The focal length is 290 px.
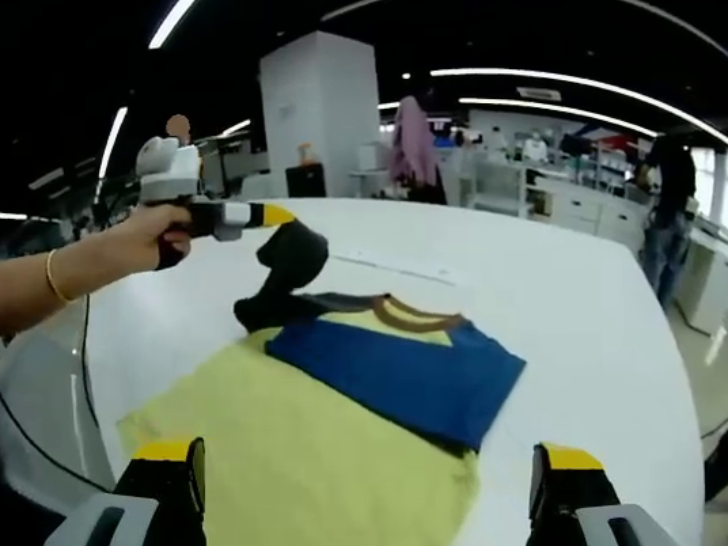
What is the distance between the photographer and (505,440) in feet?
0.692

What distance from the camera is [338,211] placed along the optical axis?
110.8 cm

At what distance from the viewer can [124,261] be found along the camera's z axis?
0.663 feet

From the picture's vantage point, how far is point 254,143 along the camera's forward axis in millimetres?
3385

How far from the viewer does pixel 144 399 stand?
27.8 centimetres

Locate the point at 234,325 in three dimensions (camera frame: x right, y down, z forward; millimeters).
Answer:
(-213, 81, 433)

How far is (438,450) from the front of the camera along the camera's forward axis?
21.3cm

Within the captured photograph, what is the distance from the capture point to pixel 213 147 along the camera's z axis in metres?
4.586

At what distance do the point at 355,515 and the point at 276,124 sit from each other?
3.612m

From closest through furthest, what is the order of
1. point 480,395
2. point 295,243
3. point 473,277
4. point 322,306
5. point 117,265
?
point 117,265 → point 480,395 → point 295,243 → point 322,306 → point 473,277

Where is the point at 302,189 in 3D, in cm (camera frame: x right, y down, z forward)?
(-64.3, -89.3, 291.0)

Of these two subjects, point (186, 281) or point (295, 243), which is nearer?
point (295, 243)

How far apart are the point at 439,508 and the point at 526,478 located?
83mm

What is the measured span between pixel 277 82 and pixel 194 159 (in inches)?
134.80

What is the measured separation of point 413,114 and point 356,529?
79.69 inches

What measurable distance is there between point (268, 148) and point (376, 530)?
3.709 meters

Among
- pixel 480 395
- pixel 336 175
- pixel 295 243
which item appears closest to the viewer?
pixel 480 395

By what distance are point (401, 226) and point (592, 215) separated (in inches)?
72.21

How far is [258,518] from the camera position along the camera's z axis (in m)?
0.158

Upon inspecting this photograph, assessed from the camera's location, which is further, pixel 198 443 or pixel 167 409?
pixel 167 409

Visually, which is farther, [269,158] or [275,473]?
[269,158]

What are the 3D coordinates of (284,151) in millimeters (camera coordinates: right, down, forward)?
(-912, -1446, 3076)

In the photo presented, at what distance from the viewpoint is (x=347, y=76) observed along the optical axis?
9.206 ft
